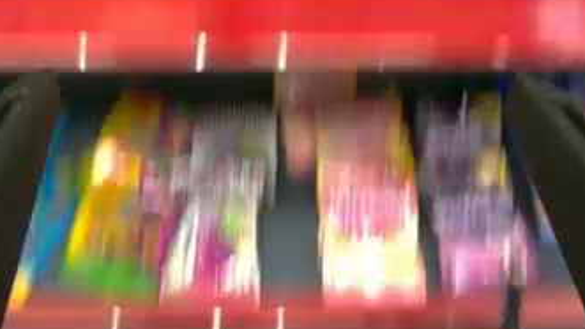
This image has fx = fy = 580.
How far into the scene is point (448, 213), counting from the camera, in cm? Leave out the unit.
69.0
Point (476, 170) is how far from point (448, 213), in cm? Leave out the unit.
7.4
How far is point (573, 46) from me, looking through this camera, in cm? Leave out the unit.
32.0
